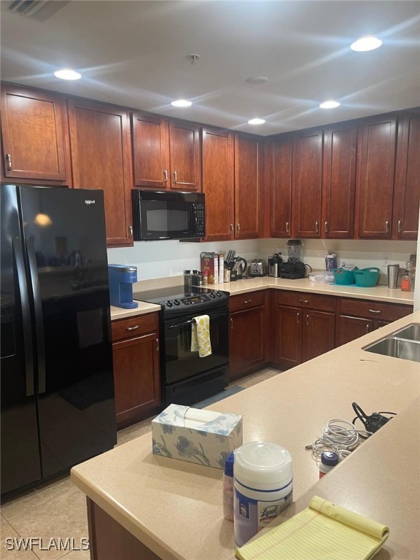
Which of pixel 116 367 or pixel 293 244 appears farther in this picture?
pixel 293 244

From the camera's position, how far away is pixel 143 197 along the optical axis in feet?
10.6

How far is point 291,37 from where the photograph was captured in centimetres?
200

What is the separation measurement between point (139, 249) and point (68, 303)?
1.33m

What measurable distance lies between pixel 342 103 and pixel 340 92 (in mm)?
294

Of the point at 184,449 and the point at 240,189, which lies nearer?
the point at 184,449

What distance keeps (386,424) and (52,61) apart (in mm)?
2356

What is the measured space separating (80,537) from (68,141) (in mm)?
2398

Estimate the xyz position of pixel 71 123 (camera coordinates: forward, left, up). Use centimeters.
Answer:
(282, 96, 108)

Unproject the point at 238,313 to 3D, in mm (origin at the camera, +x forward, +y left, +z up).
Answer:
(3801, -262, -316)

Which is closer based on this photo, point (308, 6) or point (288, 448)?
point (288, 448)

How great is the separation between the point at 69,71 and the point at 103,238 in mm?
983

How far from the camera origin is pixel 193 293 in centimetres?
357

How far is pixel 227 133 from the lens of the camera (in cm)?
394

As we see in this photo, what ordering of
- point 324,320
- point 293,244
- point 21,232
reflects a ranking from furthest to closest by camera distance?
1. point 293,244
2. point 324,320
3. point 21,232

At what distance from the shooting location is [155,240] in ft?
11.6

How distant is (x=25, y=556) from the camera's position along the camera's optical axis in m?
1.94

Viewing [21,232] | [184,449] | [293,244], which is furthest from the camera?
[293,244]

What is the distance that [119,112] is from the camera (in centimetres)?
310

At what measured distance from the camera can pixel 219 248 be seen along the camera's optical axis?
443 cm

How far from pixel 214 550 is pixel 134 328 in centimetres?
221

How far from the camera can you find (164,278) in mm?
3893

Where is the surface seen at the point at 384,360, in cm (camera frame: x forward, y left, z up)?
(184, -79, -36)
